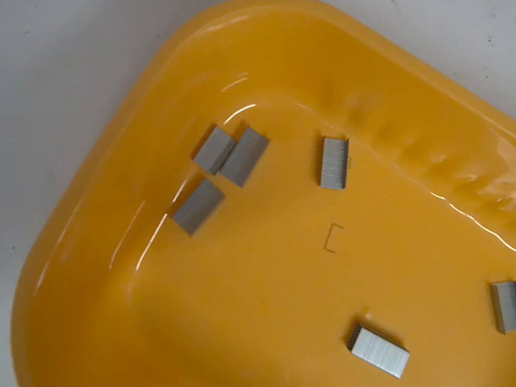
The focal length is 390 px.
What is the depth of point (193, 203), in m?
0.187
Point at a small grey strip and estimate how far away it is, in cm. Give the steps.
Position in the image: (205, 199)
Edges: (181, 226), (216, 187)
Size in pixels = sqrt((216 - 181)^2 + (226 - 187)^2) = 52 px
Physical size: about 2.4 cm
Distance from the camera = focal length * physical size / size in pixels = 390 * 2.4 / 52 = 18.0 cm
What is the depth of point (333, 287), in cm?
19.0
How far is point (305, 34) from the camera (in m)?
0.147
